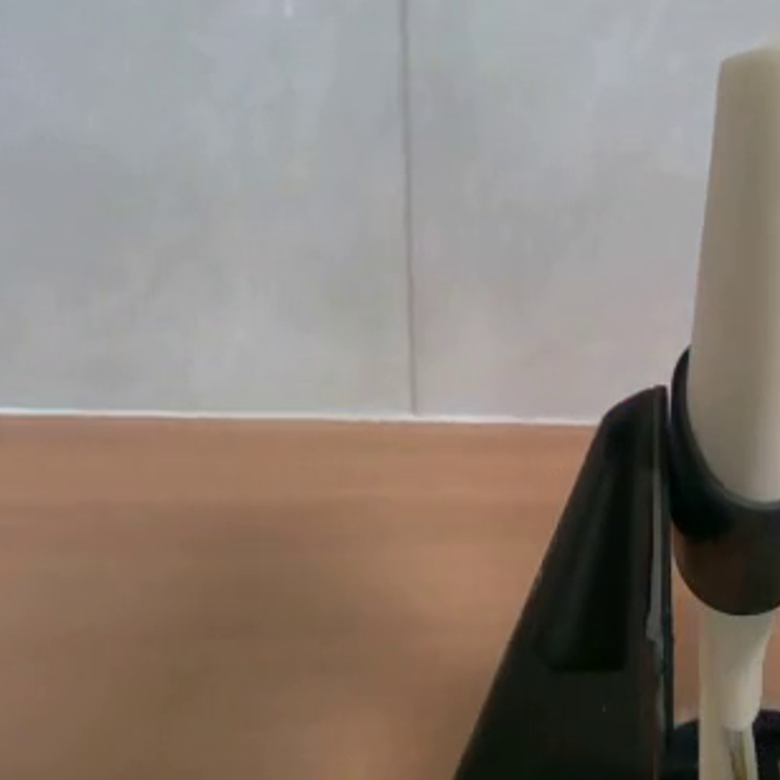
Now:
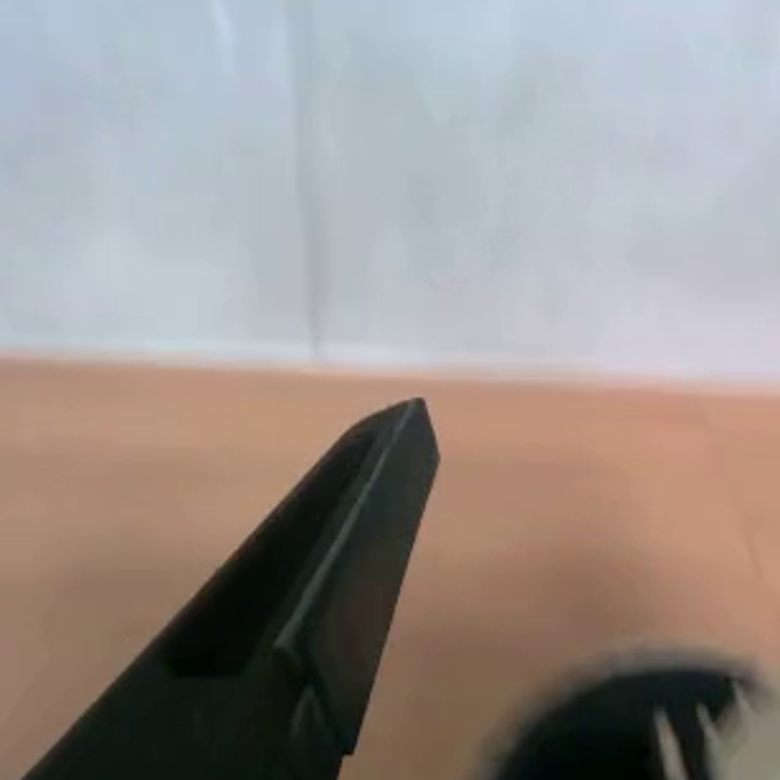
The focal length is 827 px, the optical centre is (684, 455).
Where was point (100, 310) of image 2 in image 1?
[227, 379]
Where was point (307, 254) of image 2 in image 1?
[405, 323]
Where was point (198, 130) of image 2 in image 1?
[313, 223]
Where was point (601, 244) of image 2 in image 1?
[670, 301]
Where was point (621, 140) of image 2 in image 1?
[687, 209]
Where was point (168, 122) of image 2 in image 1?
[287, 218]
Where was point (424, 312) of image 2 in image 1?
[508, 369]
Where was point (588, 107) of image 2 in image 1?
[657, 182]
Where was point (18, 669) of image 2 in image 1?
[187, 710]
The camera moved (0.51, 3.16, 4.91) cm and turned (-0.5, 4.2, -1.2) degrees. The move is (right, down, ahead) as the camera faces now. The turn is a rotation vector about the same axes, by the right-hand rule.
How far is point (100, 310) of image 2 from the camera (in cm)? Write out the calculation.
In image 1: (227, 379)
Lens distortion: too large to triangulate
Depth ≈ 62.1 cm
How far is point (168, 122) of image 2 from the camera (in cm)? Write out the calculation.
In image 1: (287, 218)
Lens distortion: too large to triangulate
Depth ≈ 54.5 cm
